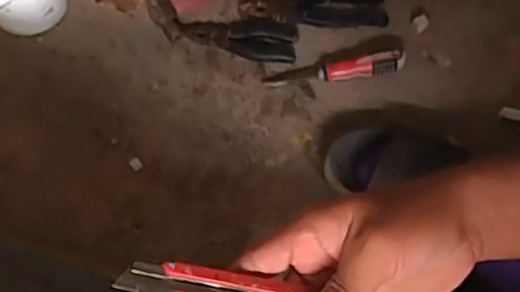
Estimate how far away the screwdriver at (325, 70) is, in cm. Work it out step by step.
Edges: (262, 81), (405, 59)
Physical span across the line of sight ~ 18.2 cm
Apparent span = sqrt((405 - 262)**2 + (81 - 59)**2) = 145 px
Focal length ~ 620 px
Depth = focal length * physical span / apparent span = 620 * 18.2 / 145 = 77.8 cm
